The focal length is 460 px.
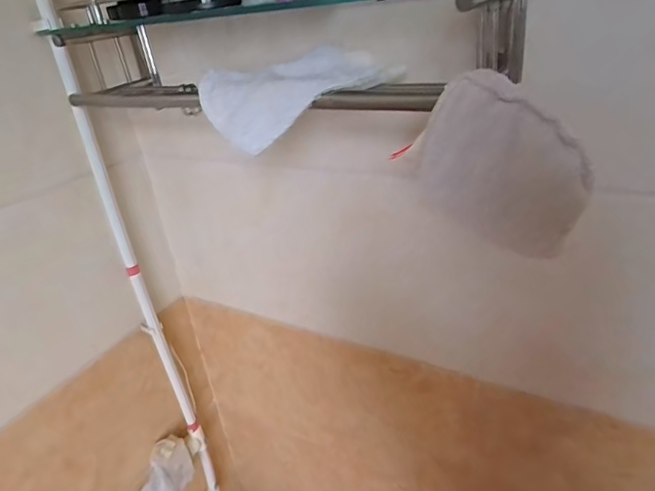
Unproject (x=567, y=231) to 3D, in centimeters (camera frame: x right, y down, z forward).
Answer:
(19.6, -1.2, 38.0)

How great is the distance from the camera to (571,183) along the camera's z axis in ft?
1.197

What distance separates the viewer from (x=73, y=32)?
0.652m

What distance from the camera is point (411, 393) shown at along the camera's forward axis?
0.772 meters

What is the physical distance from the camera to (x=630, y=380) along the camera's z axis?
55.4 centimetres

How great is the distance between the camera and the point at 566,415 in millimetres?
632

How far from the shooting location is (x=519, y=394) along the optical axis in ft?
2.149

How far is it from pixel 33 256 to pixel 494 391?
0.727 meters

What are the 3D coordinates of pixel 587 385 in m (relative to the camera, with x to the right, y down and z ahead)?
(0.328, 0.177, 0.587)

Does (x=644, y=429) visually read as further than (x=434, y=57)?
Yes

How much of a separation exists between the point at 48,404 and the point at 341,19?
0.747 metres

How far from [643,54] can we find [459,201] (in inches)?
6.89

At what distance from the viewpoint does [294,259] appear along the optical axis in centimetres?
78.1

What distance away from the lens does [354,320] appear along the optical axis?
76.1cm

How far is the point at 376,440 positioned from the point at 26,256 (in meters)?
0.674

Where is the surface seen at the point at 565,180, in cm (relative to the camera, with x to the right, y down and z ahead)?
(18.8, -5.2, 36.6)

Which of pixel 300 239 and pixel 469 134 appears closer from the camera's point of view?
pixel 469 134

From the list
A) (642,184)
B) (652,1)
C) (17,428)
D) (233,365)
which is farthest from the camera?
(233,365)

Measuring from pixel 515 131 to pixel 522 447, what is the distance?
21.33 inches

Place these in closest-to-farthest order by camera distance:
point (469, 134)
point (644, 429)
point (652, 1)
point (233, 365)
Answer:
point (652, 1) < point (469, 134) < point (644, 429) < point (233, 365)

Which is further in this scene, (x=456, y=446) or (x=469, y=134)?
(x=456, y=446)

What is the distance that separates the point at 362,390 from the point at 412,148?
0.527m

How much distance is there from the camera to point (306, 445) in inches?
39.48
